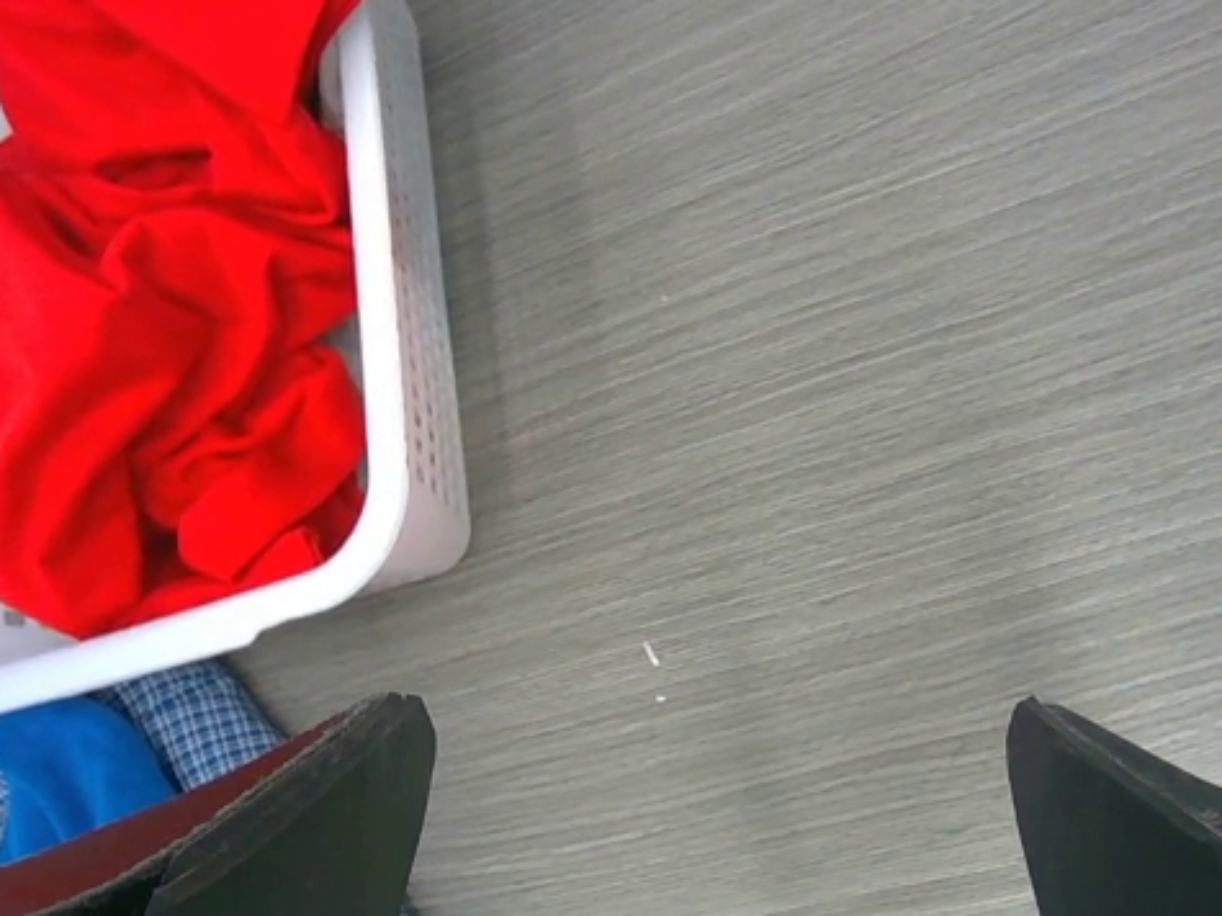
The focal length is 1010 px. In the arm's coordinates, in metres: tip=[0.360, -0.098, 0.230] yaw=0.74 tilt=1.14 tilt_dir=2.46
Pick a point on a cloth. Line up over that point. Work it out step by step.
Cloth: at (135, 276)
Going straight down, the gripper lands at: (922, 793)
Error right in the image: about -0.222 m
Error up in the image: about 0.159 m
Image right, in the arm's axes = (cos(yaw), sin(yaw)) = (cos(0.74), sin(0.74)) = (0.738, 0.674)
Image up, in the arm's axes = (-sin(yaw), cos(yaw)) = (-0.674, 0.738)
Move = error right * image right + error up * image up = -0.222 * (0.738, 0.674) + 0.159 * (-0.674, 0.738) = (-0.271, -0.032) m
Goal = tip + move = (0.360, -0.098) + (-0.271, -0.032) = (0.089, -0.130) m
Length of the move = sqrt((-0.271)^2 + (-0.032)^2) = 0.273 m
Lined up already (within 0.02 m)? 0.273 >= 0.02, so no
